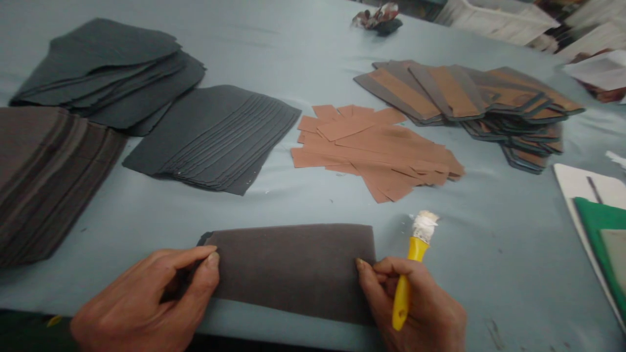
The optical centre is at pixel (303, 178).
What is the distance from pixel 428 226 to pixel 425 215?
0.020m

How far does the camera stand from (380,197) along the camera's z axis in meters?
0.247

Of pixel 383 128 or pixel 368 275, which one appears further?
pixel 383 128

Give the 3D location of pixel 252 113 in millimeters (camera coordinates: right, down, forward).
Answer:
(-81, -138, 248)

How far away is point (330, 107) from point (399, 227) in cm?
31.9

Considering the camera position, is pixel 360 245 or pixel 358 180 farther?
pixel 358 180

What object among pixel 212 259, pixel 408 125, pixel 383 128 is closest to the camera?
pixel 212 259

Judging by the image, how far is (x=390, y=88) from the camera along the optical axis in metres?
0.363

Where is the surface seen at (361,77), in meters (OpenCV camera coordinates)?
(0.139, -0.323, 0.374)

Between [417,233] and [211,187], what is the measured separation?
27.2cm

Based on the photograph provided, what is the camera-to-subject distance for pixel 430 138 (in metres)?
0.336

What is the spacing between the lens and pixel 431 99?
354mm

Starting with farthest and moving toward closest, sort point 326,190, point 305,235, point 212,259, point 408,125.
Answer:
point 408,125, point 326,190, point 305,235, point 212,259

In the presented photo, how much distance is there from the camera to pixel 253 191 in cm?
21.9

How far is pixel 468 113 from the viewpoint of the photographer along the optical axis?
1.089 ft

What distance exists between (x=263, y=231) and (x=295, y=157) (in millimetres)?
151

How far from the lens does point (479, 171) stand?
0.981ft

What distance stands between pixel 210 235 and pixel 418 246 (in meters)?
0.248

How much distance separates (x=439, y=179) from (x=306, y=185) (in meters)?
0.228

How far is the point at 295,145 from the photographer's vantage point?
10.42 inches

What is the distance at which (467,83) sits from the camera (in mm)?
365

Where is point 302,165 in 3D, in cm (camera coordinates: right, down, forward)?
(-0.1, -2.9, 25.0)

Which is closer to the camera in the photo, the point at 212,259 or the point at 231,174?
the point at 212,259
